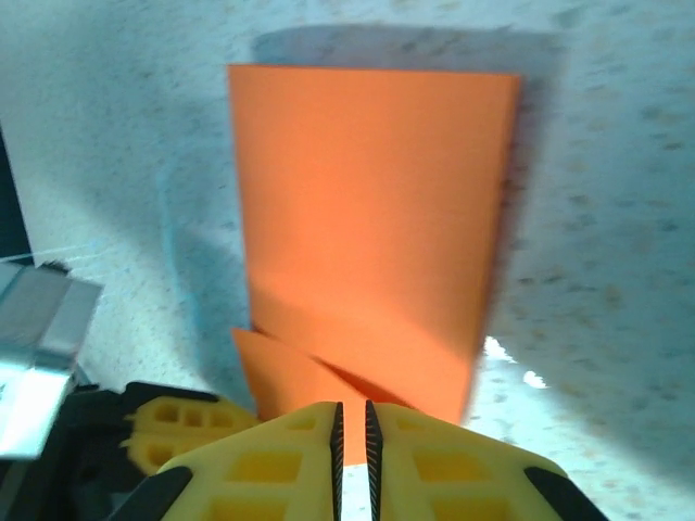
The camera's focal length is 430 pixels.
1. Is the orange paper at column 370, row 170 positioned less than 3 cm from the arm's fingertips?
No.
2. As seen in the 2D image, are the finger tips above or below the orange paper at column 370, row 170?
Below.
